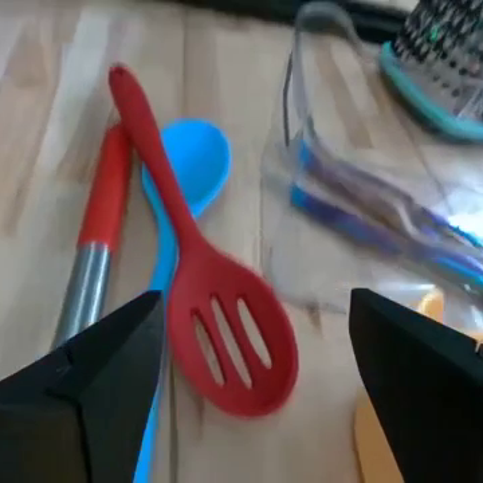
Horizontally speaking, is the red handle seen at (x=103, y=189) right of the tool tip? no
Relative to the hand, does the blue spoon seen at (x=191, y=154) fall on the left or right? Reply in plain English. Horizontally, the blue spoon seen at (x=191, y=154) is offset from the gripper to the left.
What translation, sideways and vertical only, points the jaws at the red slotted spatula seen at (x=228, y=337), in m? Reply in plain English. Before approaching the red slotted spatula seen at (x=228, y=337), the arm must first move 0.01 metres to the left and 0.07 metres down.
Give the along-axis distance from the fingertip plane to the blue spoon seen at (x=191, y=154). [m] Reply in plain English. Along where the gripper points, the separation between its tips and the blue spoon seen at (x=191, y=154) is 0.20 metres.
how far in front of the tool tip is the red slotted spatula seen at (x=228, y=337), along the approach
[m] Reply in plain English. The approach-axis offset between the TCP and the red slotted spatula seen at (x=228, y=337) is 0.09 metres.
